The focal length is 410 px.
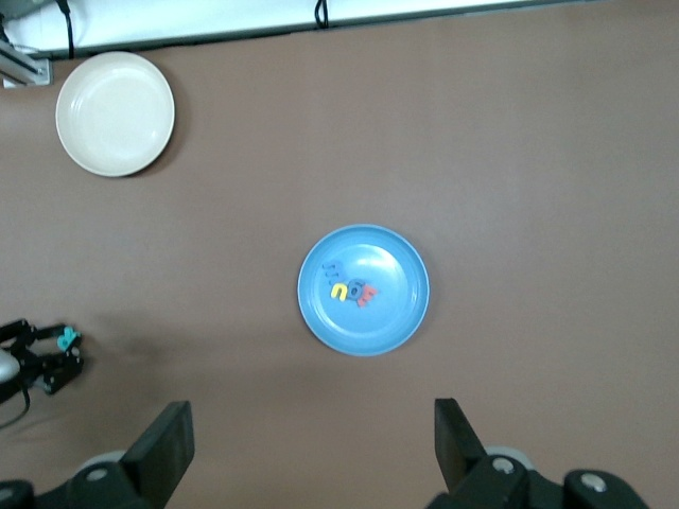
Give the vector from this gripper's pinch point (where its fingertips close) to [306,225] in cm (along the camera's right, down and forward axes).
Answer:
(-4.6, -10.9, 48.7)

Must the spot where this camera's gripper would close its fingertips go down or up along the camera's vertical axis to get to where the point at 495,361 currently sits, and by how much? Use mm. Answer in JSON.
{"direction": "down", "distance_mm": 101}

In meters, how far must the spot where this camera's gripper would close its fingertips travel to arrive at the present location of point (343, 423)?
0.518

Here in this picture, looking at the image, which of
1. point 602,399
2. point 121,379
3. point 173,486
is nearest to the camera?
point 173,486

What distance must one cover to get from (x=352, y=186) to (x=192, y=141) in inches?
10.71

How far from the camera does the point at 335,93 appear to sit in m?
0.652

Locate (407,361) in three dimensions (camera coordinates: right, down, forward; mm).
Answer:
(102, 162, 636)

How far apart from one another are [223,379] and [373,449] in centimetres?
26.2

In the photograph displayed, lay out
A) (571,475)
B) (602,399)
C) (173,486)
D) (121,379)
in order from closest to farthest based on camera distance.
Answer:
(571,475)
(173,486)
(602,399)
(121,379)

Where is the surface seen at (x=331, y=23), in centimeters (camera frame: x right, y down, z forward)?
(-1.7, -37.4, 65.5)

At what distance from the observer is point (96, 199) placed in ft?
2.216

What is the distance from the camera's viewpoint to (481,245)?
631mm

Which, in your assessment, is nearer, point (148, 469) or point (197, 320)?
point (148, 469)

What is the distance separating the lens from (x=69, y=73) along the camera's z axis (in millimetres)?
686

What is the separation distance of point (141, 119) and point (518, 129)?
0.603m

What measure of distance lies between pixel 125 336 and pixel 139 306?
0.178 feet

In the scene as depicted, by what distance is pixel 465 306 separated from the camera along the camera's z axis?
0.631m

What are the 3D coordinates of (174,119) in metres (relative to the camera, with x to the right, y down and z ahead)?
(-0.274, -0.224, 0.668)

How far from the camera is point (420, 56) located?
64.4cm

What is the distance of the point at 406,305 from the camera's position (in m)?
0.628

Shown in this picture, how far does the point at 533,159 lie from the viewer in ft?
2.061

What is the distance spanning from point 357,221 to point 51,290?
0.521 m

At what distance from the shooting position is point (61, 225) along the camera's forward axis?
679 millimetres

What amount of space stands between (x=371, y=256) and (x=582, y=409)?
39.6 centimetres

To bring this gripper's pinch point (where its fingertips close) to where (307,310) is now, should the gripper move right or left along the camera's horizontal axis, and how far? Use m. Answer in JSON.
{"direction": "left", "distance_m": 0.042}

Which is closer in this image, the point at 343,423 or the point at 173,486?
the point at 173,486

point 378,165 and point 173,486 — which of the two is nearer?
point 173,486
